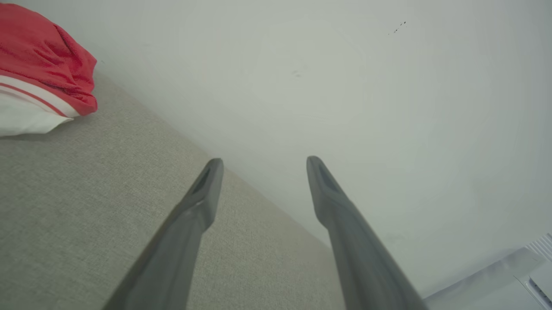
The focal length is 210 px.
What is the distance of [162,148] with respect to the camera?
0.351 m

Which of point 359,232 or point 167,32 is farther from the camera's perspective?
point 167,32

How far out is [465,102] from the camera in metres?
0.614

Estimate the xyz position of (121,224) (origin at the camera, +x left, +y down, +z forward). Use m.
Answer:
(0.160, 0.080, 0.214)

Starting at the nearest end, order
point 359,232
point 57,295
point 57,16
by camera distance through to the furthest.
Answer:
point 359,232
point 57,295
point 57,16

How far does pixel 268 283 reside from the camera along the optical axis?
30.5 cm

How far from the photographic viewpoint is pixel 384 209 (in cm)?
76.9

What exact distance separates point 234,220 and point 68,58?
335mm

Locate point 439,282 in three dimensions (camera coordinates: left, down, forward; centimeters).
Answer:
(-81.1, 66.5, 100.0)

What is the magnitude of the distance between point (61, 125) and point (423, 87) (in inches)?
30.40

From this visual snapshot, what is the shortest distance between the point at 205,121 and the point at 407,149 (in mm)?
627

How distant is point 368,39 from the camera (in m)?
0.529

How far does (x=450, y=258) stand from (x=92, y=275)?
1281mm

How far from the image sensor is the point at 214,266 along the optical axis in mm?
261

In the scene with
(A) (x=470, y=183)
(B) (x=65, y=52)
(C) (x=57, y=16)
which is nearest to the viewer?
(B) (x=65, y=52)

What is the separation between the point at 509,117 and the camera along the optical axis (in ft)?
2.103

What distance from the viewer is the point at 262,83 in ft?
1.830

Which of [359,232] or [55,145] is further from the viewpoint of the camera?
[55,145]

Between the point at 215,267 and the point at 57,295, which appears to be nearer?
the point at 57,295

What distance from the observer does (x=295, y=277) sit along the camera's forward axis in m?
0.363

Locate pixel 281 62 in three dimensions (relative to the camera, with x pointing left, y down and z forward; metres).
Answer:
(-0.015, -0.220, 0.539)

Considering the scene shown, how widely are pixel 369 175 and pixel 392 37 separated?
41.1cm

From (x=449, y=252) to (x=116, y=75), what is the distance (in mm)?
1404
